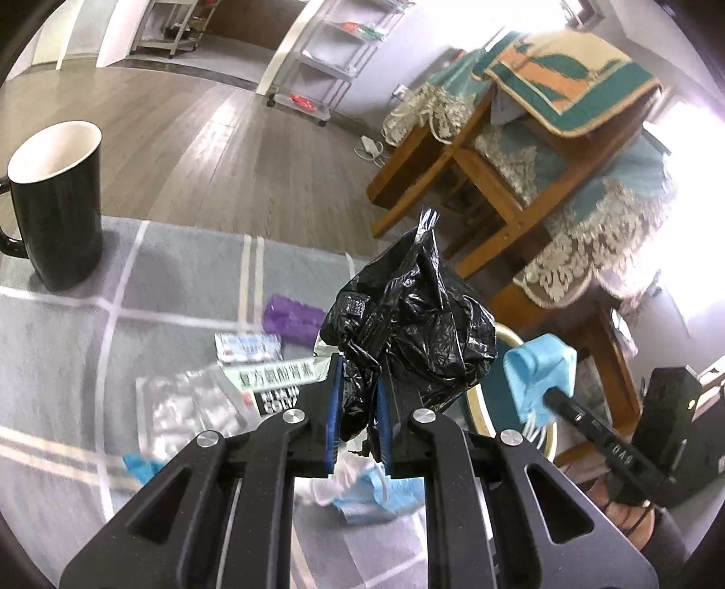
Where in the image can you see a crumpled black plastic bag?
[408, 326]

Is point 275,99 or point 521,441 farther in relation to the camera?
point 275,99

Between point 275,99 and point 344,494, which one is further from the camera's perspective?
point 275,99

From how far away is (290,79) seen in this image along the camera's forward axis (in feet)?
3.74

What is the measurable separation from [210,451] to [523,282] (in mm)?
573

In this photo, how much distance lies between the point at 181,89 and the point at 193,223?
37.80 inches

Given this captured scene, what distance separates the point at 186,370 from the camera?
17.7 centimetres

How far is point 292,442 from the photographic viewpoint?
70mm

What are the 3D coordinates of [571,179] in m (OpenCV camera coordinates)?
(0.407, -0.226, 0.386)

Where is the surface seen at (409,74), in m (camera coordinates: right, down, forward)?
(0.290, -1.297, 1.231)

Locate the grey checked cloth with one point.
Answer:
(68,344)

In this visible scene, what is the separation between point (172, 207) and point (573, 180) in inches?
33.46

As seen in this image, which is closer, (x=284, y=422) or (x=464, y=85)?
(x=284, y=422)

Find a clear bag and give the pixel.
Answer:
(190,407)

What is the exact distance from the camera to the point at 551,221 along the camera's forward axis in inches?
19.04

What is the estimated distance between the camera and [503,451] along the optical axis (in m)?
0.06

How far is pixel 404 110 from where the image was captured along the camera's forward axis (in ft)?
2.61

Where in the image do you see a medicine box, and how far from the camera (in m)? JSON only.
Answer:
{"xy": [272, 376], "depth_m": 0.200}

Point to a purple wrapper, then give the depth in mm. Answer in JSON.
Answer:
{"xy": [290, 317], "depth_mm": 228}

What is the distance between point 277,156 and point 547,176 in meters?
0.84

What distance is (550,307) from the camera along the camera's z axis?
1.452ft

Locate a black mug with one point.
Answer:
(55, 199)

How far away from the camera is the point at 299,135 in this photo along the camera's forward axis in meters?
1.07
